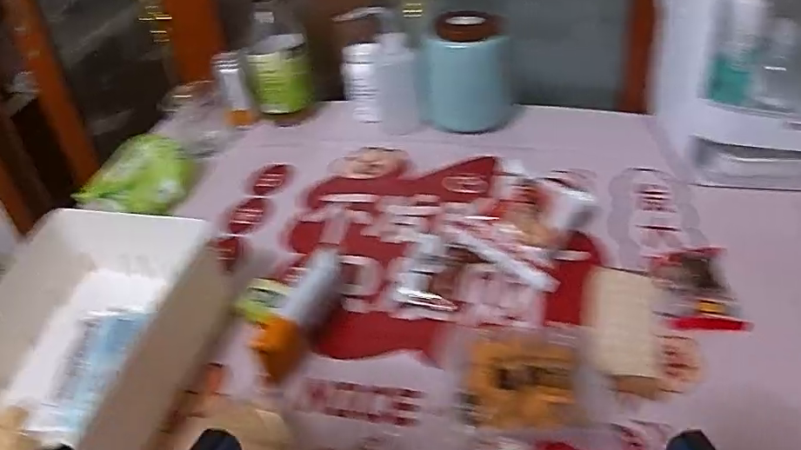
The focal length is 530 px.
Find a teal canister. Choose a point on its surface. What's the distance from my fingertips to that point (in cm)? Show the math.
Where the fingertips would meet: at (456, 429), depth ~ 12.9 cm
Teal canister: at (467, 44), depth ~ 56.8 cm
Ahead = object depth - fingertip depth = 56.8 - 12.9 = 43.9 cm
Right of the fingertips ~ 1.6 cm
Down from the fingertips ~ -31.0 cm
Total distance = sqrt(ahead**2 + right**2 + down**2) = sqrt(43.9**2 + 1.6**2 + (-31.0)**2) = 53.8 cm
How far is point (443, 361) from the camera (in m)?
0.391
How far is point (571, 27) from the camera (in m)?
0.651
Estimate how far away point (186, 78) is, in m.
0.747
